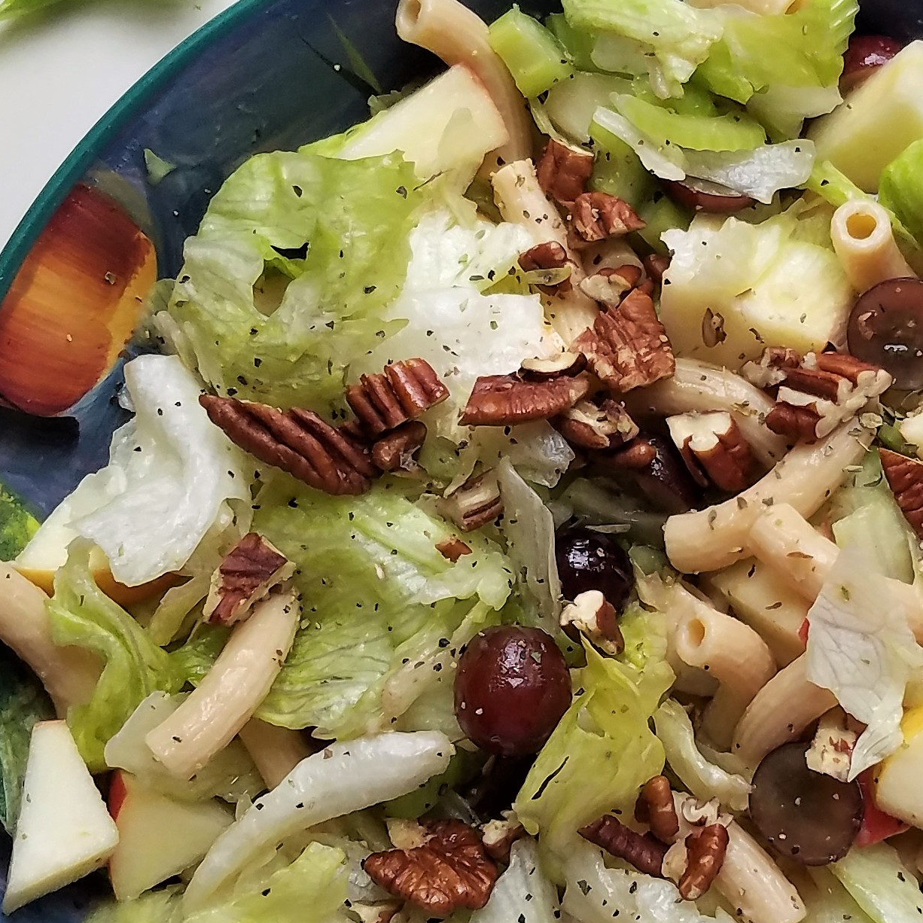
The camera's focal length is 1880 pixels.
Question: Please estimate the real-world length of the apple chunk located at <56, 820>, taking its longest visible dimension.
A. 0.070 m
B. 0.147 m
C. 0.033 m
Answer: C

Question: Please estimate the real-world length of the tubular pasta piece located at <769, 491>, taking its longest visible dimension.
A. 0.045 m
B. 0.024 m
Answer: A

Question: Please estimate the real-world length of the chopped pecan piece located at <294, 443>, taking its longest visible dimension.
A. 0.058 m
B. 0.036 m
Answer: B

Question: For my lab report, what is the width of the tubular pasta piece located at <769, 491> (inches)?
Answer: 0.4 in

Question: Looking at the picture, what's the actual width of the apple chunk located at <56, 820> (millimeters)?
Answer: 19 mm

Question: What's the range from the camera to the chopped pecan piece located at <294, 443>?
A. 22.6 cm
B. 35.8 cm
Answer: B

